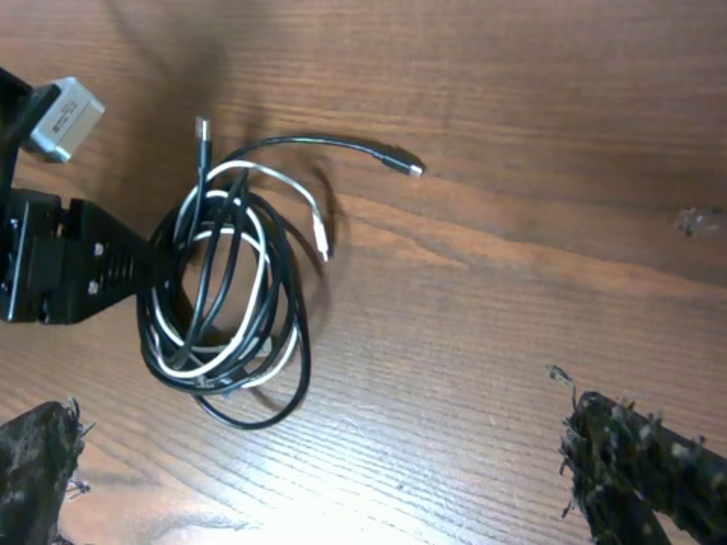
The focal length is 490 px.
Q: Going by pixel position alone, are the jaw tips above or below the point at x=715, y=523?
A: above
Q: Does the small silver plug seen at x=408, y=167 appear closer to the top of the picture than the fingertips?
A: yes
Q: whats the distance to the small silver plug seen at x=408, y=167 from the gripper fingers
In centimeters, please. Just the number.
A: 23.5
